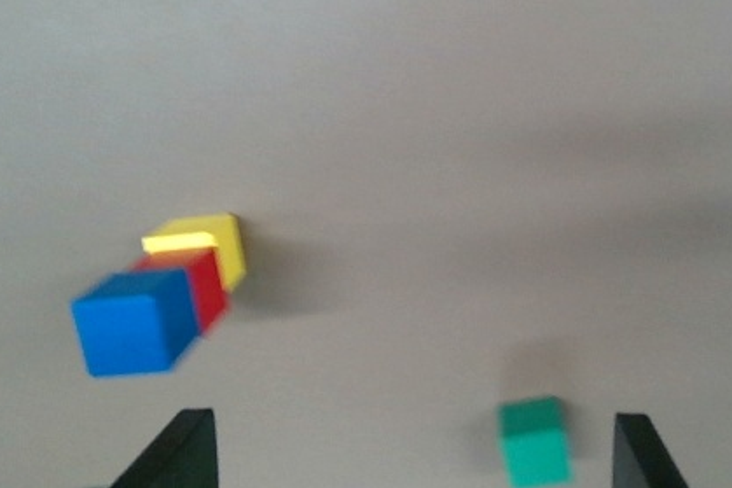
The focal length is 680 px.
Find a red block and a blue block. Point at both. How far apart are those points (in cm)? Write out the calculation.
Red block: at (208, 296), depth ≈ 45.8 cm
Blue block: at (135, 322), depth ≈ 38.8 cm
Offset in the image plane ≈ 1.6 cm
Depth offset = 45.8 − 38.8 = 7.0 cm
Straight-line distance = √(offset in the image plane² + depth offset²) = √(1.6² + 7.0²) = 7.2 cm
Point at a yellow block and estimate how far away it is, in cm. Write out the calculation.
Location: (212, 230)
Edges: (167, 222), (244, 260)
Size in the image = √((244 − 167)² + (260 − 222)²) = 86 px
Actual size ≈ 6.3 cm
Depth = focal length × actual size / size in the image = 680 × 6.3 / 86 = 49.8 cm
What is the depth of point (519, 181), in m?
0.519
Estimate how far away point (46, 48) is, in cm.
49.4
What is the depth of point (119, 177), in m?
0.519
